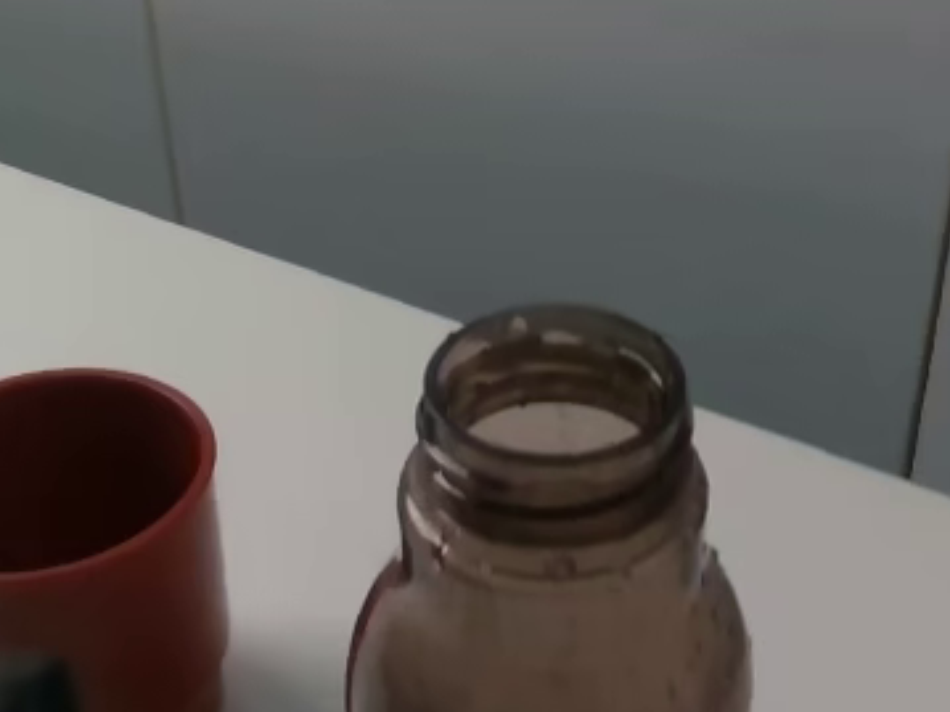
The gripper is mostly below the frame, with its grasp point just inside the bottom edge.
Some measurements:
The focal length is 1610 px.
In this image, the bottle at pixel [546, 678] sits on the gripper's left.
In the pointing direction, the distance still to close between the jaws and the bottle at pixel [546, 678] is 100 mm.
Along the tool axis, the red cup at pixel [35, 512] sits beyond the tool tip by 289 mm.
